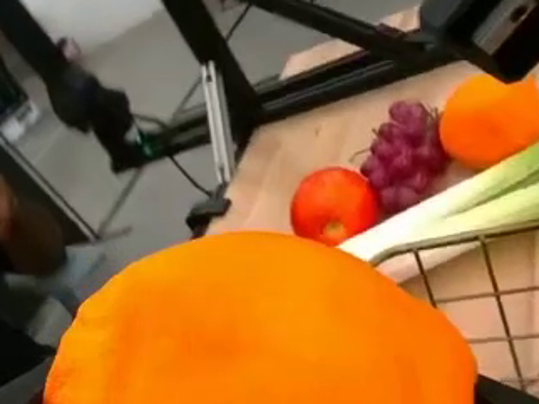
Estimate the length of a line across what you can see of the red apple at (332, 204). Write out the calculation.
Real span ≈ 6.9 cm
Opposite edges: (291, 225), (369, 186)
Span in pixels = √((369 − 291)² + (225 − 186)²) = 87 px
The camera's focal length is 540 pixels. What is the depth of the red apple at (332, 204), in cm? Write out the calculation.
Distance from the camera = focal length × real span ÷ span in pixels = 540 × 6.9 ÷ 87 = 42.8 cm
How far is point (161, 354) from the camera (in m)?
0.078
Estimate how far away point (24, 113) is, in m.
5.037
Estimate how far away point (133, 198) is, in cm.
281.3
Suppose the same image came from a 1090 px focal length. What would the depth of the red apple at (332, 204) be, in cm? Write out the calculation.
Distance from the camera = focal length × real span ÷ span in pixels = 1090 × 6.9 ÷ 87 = 86.4 cm
